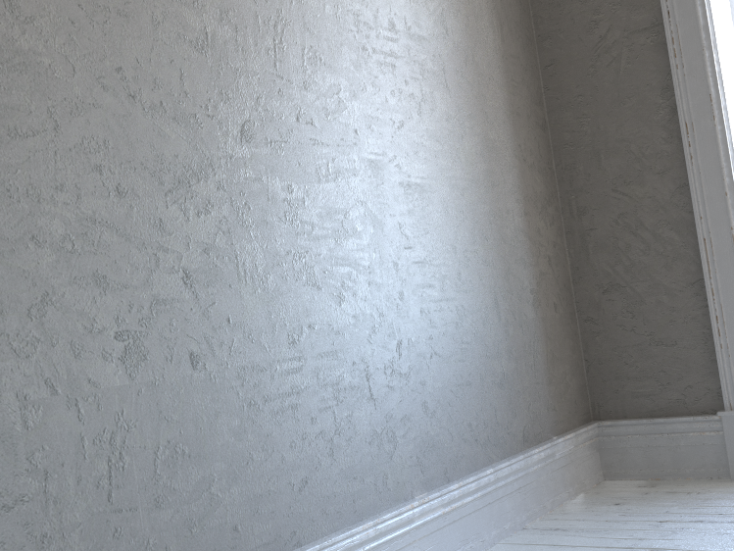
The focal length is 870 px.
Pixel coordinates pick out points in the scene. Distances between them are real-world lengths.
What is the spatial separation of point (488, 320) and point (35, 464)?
6.81ft

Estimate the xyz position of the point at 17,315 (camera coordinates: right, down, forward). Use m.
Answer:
(-0.78, 0.09, 1.97)

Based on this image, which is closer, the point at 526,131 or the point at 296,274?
the point at 296,274

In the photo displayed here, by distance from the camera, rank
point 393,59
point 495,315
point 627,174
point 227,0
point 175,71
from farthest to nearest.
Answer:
point 627,174, point 495,315, point 393,59, point 227,0, point 175,71

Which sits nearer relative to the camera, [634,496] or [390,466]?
[390,466]

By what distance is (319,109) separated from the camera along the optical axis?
2.92 m

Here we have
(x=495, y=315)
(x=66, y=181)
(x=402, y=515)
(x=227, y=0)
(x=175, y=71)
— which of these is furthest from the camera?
(x=495, y=315)

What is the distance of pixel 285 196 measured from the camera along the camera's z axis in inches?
107

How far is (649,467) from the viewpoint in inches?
160

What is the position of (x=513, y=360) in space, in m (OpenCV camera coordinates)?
(0.63, 0.36, 3.71)

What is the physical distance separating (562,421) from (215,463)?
83.7 inches

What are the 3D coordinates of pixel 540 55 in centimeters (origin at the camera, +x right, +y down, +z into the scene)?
(88, -111, 436)

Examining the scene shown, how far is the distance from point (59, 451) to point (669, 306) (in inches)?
115

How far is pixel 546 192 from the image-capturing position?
4218 millimetres

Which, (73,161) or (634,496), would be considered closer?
(73,161)

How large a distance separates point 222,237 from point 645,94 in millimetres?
2431

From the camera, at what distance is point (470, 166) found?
3668mm

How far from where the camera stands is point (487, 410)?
11.4 feet

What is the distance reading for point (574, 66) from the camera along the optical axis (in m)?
4.25

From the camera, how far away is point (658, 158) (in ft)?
13.2

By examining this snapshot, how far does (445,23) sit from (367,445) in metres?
1.85

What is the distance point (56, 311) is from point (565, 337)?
2.71 m

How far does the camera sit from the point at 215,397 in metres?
2.38
